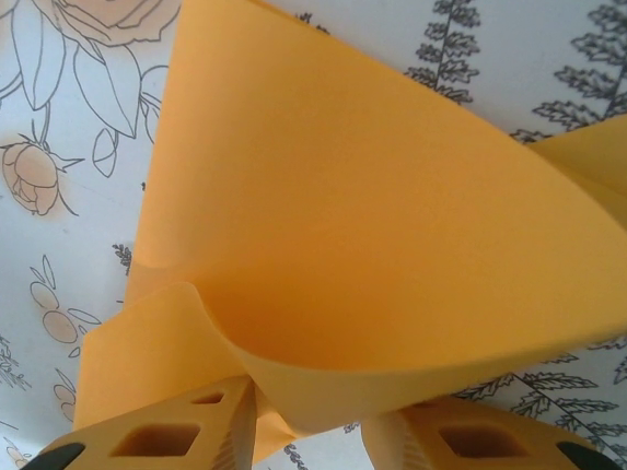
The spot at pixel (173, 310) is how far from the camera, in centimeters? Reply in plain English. Its depth is about 9.1 cm.
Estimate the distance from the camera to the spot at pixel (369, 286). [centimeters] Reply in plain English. The spot at pixel (369, 286) sits about 6.9 cm away.
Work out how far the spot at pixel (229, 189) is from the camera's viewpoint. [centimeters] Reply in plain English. Approximately 7.5 cm.
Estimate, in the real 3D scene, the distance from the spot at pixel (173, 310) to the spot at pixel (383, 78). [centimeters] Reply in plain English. Looks like 6.3 cm.
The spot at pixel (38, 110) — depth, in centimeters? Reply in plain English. 8.8 cm, roughly.
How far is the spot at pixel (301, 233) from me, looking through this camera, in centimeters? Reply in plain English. It's 7.3 cm away.
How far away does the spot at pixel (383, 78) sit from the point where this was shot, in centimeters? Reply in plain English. The depth is 6.0 cm.
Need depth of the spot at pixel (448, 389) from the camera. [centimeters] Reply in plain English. 6.9 cm or so.
